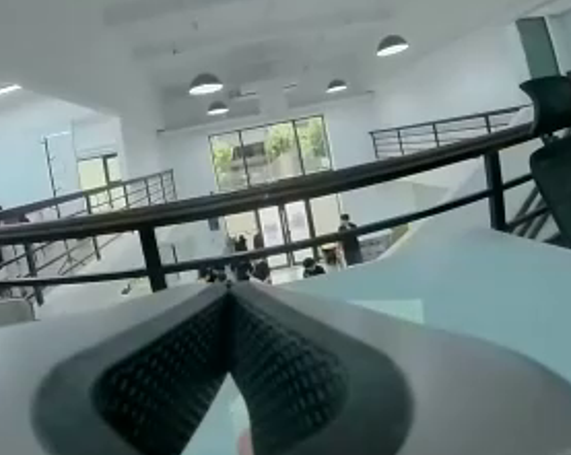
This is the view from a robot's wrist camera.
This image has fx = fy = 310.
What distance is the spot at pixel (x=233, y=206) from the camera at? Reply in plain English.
The spot at pixel (x=233, y=206) appears at a camera distance of 1.08m.
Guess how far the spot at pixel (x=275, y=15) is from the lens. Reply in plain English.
The spot at pixel (x=275, y=15) lies at roughly 4.67m from the camera.
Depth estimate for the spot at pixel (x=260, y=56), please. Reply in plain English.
From the viewpoint of this photo, the spot at pixel (x=260, y=56) is 6.02m away.
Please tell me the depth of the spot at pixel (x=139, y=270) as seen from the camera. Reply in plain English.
The distance from the camera to the spot at pixel (x=139, y=270) comes out to 1.10m.
